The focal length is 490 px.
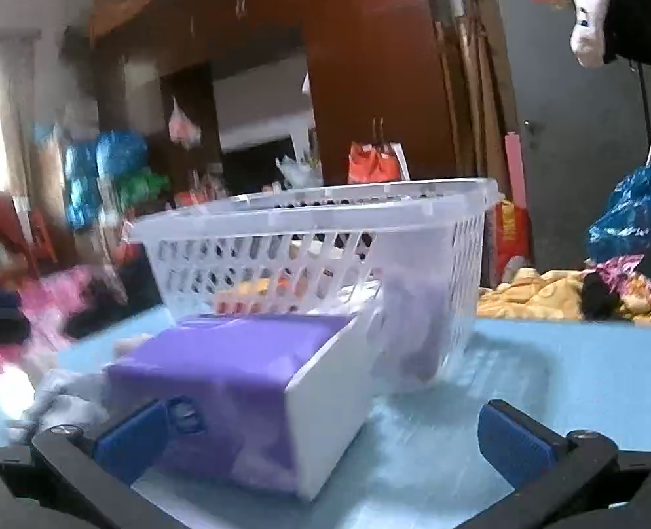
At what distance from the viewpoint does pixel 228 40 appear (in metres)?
2.893

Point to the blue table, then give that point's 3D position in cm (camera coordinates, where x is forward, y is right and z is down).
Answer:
(580, 373), at (31.0, 18.2, 7.6)

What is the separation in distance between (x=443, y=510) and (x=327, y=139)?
2678 millimetres

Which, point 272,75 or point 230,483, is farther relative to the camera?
point 272,75

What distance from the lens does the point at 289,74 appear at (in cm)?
327.3

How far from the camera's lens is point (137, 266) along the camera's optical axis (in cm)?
166.9

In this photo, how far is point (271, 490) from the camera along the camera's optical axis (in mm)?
228

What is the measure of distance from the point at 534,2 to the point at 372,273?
274.5 cm

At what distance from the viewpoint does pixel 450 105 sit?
94.97 inches

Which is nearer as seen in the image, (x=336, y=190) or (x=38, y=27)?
(x=336, y=190)

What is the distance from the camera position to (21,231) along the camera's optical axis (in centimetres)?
300.3

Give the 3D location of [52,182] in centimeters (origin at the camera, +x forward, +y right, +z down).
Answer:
(334.7, -211.3, -65.8)

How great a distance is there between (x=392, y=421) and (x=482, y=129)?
2.641 metres

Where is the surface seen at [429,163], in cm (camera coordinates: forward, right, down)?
(251.3, 54.5, -53.6)

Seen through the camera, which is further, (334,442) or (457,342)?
(457,342)

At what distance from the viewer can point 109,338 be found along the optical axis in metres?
0.514

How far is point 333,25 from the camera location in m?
2.558

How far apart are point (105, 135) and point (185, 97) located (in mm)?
646
